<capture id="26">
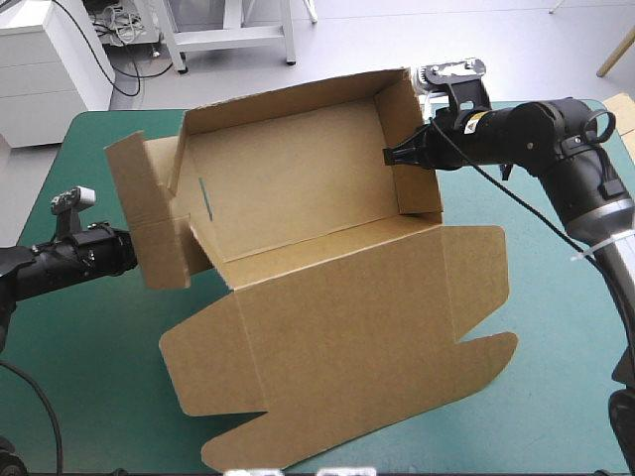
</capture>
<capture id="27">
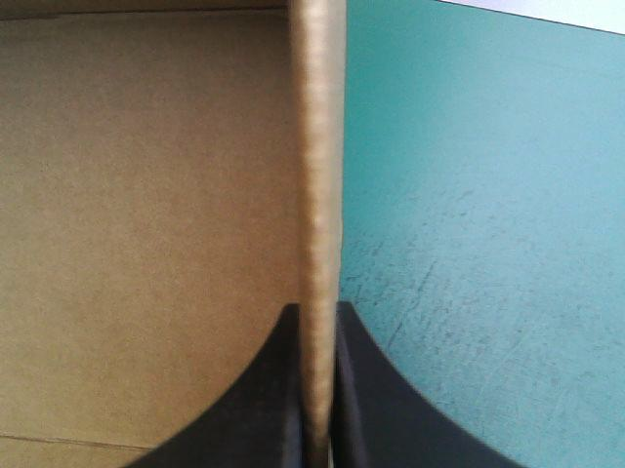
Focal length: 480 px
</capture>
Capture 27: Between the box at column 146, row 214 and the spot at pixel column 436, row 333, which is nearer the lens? the box at column 146, row 214
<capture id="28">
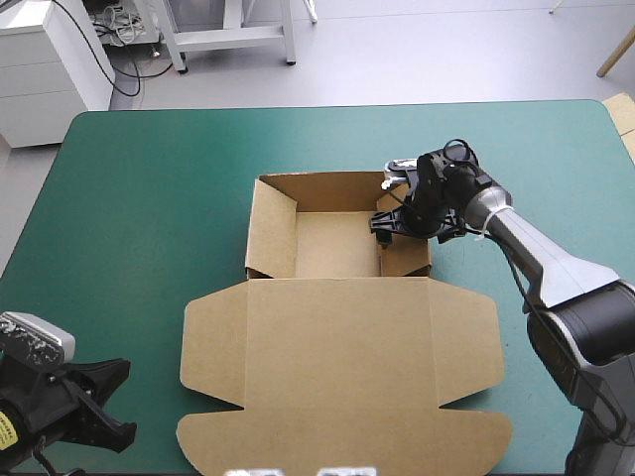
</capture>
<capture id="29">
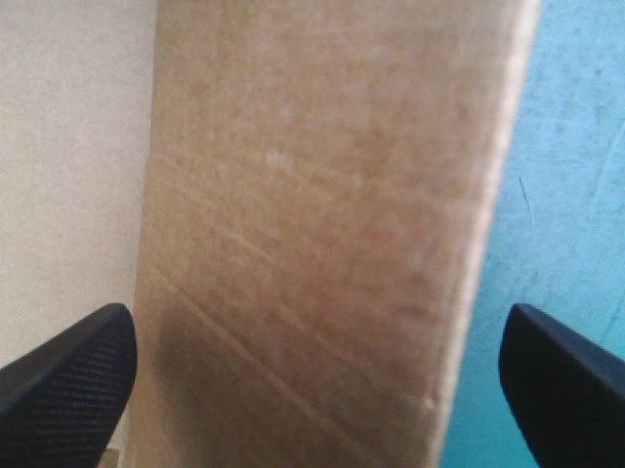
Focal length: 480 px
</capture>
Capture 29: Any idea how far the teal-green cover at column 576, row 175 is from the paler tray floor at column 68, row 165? 17 cm
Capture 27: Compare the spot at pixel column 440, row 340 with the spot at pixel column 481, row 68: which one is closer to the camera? the spot at pixel column 440, row 340
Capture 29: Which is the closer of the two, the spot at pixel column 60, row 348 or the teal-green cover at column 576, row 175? the spot at pixel column 60, row 348
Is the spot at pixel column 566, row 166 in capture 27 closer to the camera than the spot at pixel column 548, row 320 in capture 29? nope
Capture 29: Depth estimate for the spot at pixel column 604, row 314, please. 16 cm
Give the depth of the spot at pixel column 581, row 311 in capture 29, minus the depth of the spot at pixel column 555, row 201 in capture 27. -24 cm
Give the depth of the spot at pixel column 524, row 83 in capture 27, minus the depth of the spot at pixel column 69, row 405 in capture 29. 37 cm
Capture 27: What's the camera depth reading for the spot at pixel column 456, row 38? 50 cm
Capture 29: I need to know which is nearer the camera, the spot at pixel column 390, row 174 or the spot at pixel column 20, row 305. the spot at pixel column 390, row 174
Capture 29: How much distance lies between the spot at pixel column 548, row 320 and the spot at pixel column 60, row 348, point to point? 10 cm
